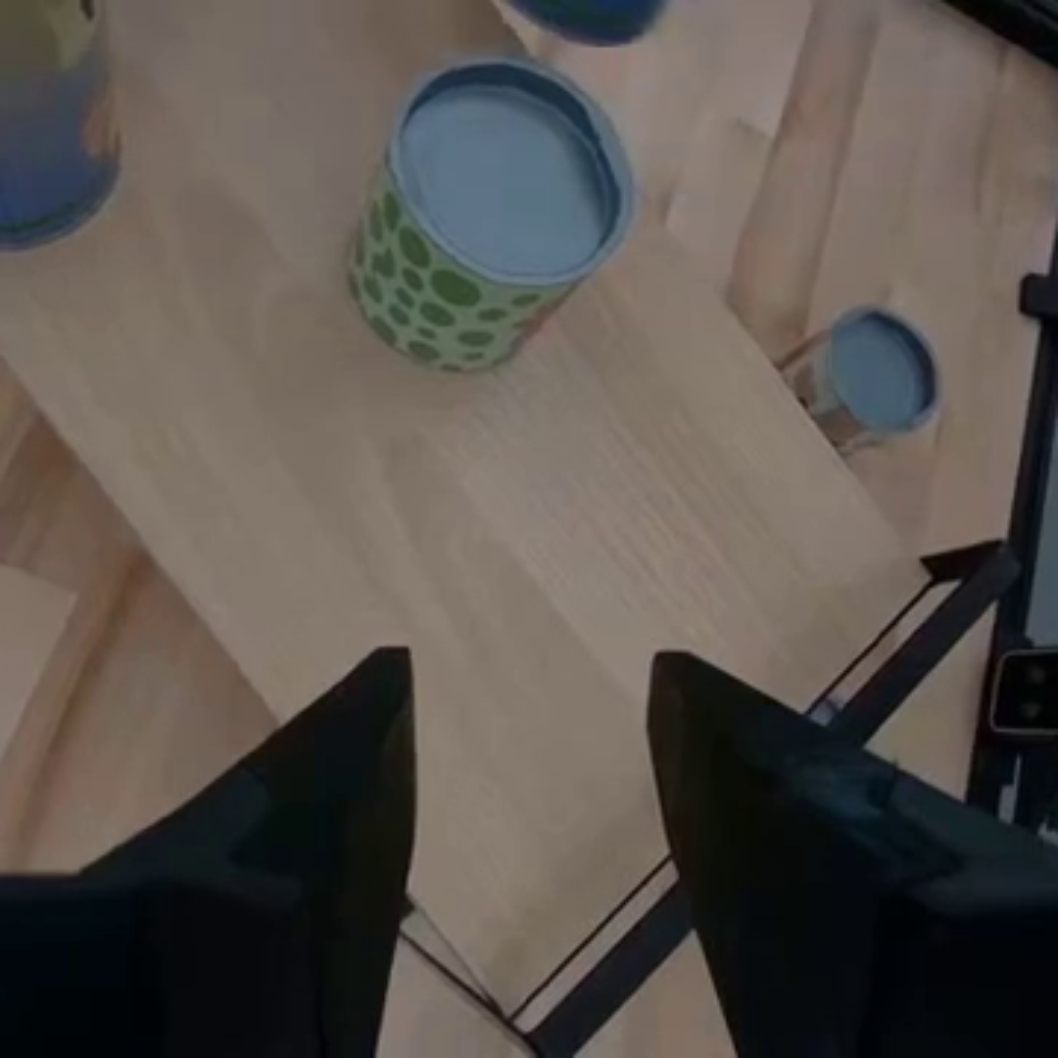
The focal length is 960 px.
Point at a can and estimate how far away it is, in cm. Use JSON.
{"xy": [498, 218], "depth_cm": 23.7}
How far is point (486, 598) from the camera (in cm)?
27.1
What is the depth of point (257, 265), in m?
0.273
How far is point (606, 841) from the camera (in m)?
0.266
